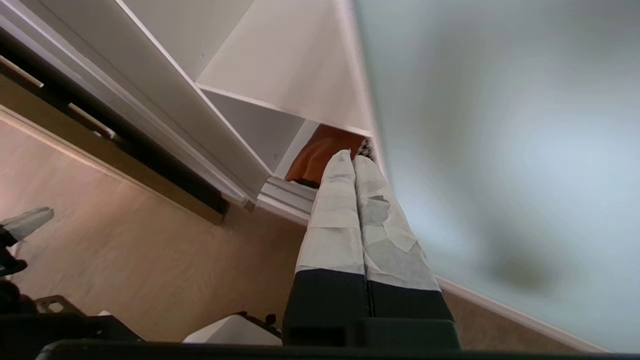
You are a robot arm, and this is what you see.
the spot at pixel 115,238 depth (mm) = 1178
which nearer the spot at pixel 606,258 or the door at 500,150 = door at 500,150
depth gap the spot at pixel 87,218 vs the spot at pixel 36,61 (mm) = 690
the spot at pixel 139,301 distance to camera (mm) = 1044
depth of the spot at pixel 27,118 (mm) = 573
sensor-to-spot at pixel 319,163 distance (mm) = 900
